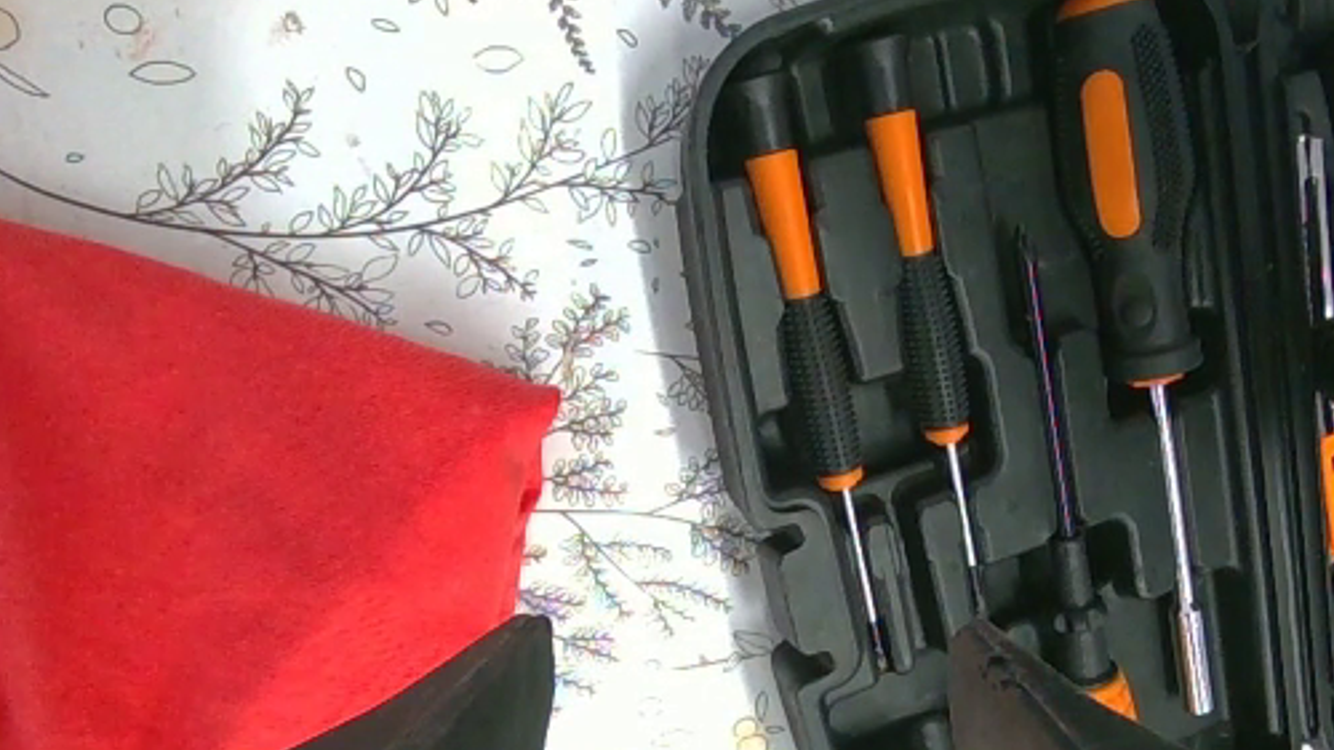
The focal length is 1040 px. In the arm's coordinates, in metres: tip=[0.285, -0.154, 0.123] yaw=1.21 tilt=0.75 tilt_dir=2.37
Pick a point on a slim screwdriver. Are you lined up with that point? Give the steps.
Slim screwdriver: at (935, 356)
Spot straight below the gripper: (590, 496)
Gap right in the picture ~ 0.077 m
Gap up in the picture ~ 0.033 m
Picture right, in the arm's axes = (cos(yaw), sin(yaw)) = (cos(1.21), sin(1.21)) = (0.353, 0.936)
Picture up, in the arm's axes = (-sin(yaw), cos(yaw)) = (-0.936, 0.353)
Move = gap right * picture right + gap up * picture up = 0.077 * (0.353, 0.936) + 0.033 * (-0.936, 0.353) = (-0.004, 0.084) m
Target = tip + move = (0.285, -0.154) + (-0.004, 0.084) = (0.281, -0.070) m
Length of the move = sqrt((-0.004)**2 + 0.084**2) = 0.084 m
Lined up (within 0.02 m)? 0.084 >= 0.02, so no
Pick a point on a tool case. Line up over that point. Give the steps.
Tool case: at (1273, 65)
Spot straight below the gripper: (590, 496)
Gap right in the picture ~ 0.171 m
Gap up in the picture ~ 0.106 m
Picture right, in the arm's axes = (cos(yaw), sin(yaw)) = (cos(1.21), sin(1.21)) = (0.353, 0.936)
Picture up, in the arm's axes = (-sin(yaw), cos(yaw)) = (-0.936, 0.353)
Move = gap right * picture right + gap up * picture up = 0.171 * (0.353, 0.936) + 0.106 * (-0.936, 0.353) = (-0.039, 0.197) m
Target = tip + move = (0.285, -0.154) + (-0.039, 0.197) = (0.246, 0.043) m
Length of the move = sqrt((-0.039)**2 + 0.197**2) = 0.201 m
Lined up to begin with (within 0.02 m)? 0.201 >= 0.02, so no
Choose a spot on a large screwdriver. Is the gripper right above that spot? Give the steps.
Large screwdriver: at (1124, 137)
Spot straight below the gripper: (590, 496)
Gap right in the picture ~ 0.121 m
Gap up in the picture ~ 0.084 m
Picture right, in the arm's axes = (cos(yaw), sin(yaw)) = (cos(1.21), sin(1.21)) = (0.353, 0.936)
Picture up, in the arm's axes = (-sin(yaw), cos(yaw)) = (-0.936, 0.353)
Move = gap right * picture right + gap up * picture up = 0.121 * (0.353, 0.936) + 0.084 * (-0.936, 0.353) = (-0.036, 0.143) m
Target = tip + move = (0.285, -0.154) + (-0.036, 0.143) = (0.249, -0.011) m
Length of the move = sqrt((-0.036)**2 + 0.143**2) = 0.147 m
Lined up (within 0.02 m)? 0.147 >= 0.02, so no
